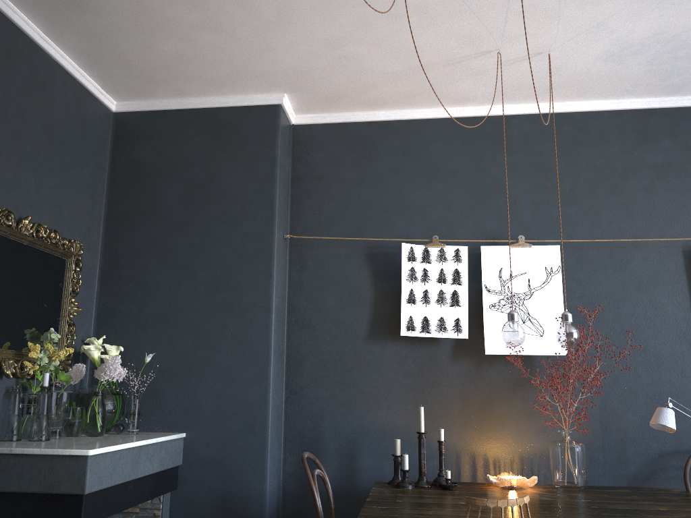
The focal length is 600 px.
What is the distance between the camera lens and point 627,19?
2921 millimetres

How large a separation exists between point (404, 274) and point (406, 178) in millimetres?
650

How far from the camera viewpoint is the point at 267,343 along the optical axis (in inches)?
134

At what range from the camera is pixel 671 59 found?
327 cm

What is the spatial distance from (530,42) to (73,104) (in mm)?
2534

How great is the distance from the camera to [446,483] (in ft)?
10.0

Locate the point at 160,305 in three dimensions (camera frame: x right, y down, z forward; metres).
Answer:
(-1.09, 0.22, 3.53)

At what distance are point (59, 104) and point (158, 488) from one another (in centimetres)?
212

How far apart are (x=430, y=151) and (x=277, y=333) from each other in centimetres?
151

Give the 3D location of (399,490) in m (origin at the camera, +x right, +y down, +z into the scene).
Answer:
(0.27, 1.11, 2.99)

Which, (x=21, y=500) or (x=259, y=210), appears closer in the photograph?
(x=21, y=500)

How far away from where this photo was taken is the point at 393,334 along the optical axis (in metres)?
3.63

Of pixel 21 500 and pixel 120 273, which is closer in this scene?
pixel 21 500

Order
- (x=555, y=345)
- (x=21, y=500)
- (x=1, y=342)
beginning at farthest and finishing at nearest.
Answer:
(x=555, y=345) → (x=1, y=342) → (x=21, y=500)

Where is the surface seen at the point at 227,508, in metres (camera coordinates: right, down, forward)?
(-0.64, 1.30, 3.26)

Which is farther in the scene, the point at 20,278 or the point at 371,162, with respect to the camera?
the point at 371,162

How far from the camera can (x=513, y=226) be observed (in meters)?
3.67

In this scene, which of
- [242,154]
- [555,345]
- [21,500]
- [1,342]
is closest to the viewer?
[21,500]

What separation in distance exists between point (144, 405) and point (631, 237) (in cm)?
302

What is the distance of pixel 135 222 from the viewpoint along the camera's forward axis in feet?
12.0

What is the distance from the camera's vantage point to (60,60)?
325 cm

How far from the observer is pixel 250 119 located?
3.71 m

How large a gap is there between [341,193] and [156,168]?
1163mm
